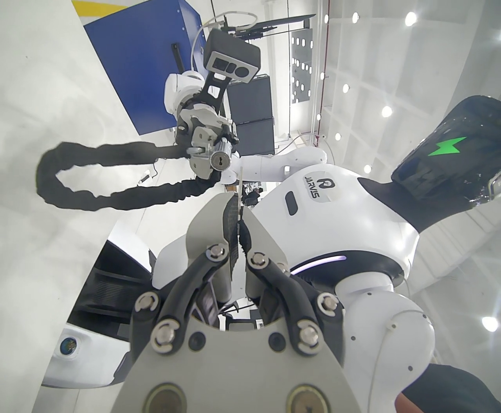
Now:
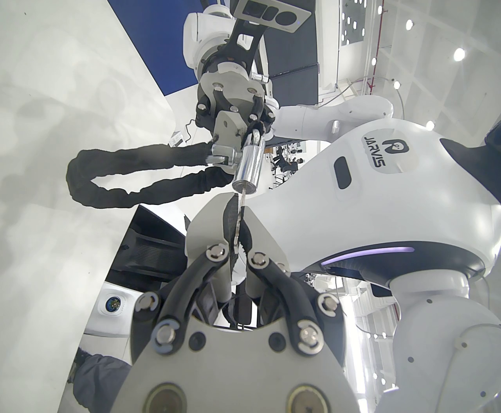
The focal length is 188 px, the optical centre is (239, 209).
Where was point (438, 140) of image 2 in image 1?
[356, 178]
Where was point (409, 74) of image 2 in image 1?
[347, 128]
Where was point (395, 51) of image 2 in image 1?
[335, 110]
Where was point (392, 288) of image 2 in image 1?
[337, 291]
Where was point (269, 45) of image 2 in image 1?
[232, 100]
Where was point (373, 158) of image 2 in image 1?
[311, 192]
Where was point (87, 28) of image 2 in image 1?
[78, 75]
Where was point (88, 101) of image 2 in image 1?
[73, 136]
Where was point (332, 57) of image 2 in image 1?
[285, 112]
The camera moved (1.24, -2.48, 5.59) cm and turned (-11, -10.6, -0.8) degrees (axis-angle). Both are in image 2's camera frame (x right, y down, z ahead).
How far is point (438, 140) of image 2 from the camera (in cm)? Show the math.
Same point in image 1: (356, 178)
Lens distortion: too large to triangulate
Depth by eye ≈ 26.0 cm
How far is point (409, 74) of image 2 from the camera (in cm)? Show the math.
Same point in image 1: (347, 128)
Lens distortion: too large to triangulate
Depth by eye ≈ 391.1 cm
